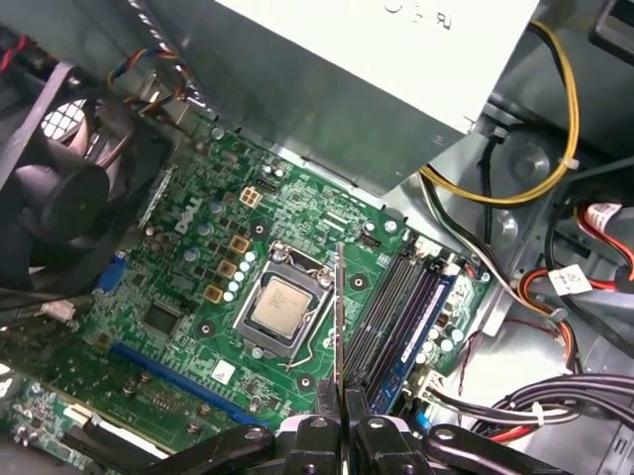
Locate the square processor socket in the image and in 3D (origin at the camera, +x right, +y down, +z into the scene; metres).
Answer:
(280, 311), at (-0.023, 0.044, 0.256)

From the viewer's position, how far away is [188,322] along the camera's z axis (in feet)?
0.85

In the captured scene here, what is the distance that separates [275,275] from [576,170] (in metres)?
0.22

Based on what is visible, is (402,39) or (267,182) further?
(267,182)

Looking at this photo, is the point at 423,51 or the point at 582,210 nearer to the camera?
the point at 423,51

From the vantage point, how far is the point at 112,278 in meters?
0.26

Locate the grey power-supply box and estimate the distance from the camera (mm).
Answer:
[327, 89], 146 mm

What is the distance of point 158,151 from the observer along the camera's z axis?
20.2 centimetres

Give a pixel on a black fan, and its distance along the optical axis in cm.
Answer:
(60, 197), 15.0 cm

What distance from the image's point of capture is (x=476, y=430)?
219mm

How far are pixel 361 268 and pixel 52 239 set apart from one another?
0.574 ft

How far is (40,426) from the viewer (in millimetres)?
256

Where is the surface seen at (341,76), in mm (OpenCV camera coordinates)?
(8, -55, 130)

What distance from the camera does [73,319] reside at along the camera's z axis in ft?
0.84

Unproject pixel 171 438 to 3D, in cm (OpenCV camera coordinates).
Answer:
(-7.2, 9.8, 19.5)

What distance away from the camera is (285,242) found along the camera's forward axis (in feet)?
0.86

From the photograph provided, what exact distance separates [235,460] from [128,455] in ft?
0.45

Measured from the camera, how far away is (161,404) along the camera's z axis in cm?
21.9

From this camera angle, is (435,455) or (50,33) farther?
(50,33)

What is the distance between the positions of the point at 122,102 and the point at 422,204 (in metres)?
0.20
